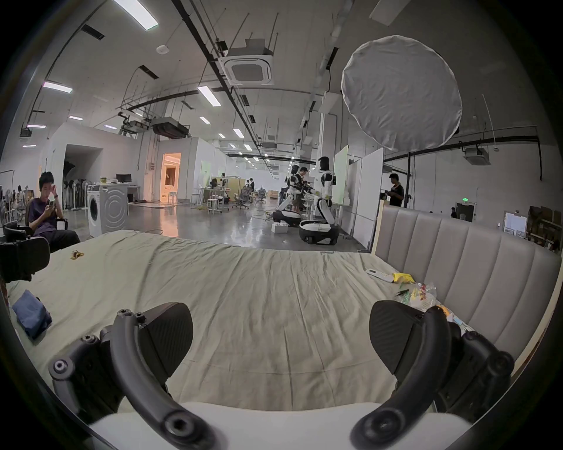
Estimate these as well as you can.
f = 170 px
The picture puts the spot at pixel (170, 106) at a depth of 4.8 m.
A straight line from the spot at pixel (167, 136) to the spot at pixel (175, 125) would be 0.8 m long.
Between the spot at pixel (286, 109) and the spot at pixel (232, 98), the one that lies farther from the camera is the spot at pixel (286, 109).
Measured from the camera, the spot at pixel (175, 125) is 4.9 m away.
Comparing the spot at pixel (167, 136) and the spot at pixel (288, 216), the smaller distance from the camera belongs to the spot at pixel (288, 216).
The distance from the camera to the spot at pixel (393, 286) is 0.6 m.
